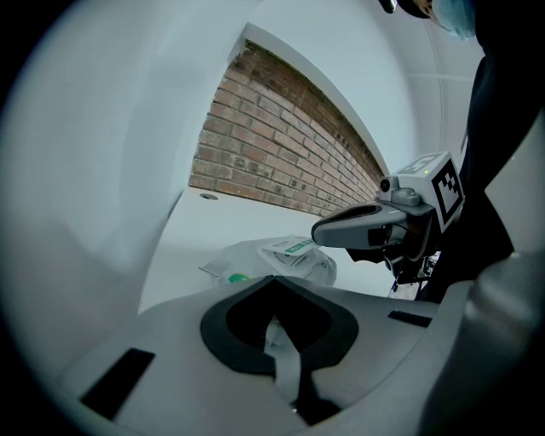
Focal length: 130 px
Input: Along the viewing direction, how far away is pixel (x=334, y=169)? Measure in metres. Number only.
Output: 0.826
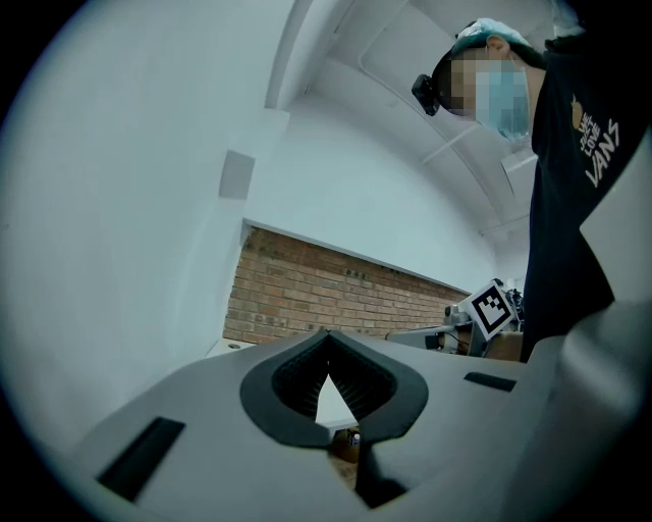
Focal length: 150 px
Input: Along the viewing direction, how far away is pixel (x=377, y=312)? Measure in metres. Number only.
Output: 1.140
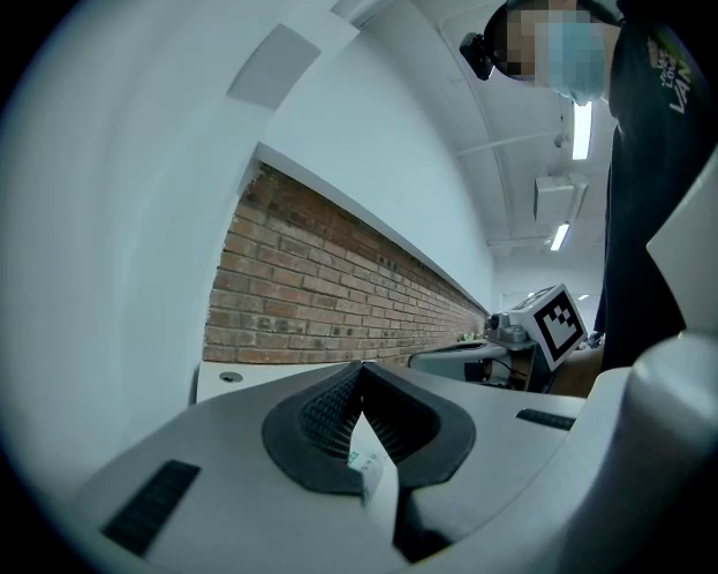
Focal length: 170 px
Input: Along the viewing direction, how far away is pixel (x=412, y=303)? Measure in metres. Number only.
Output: 1.234
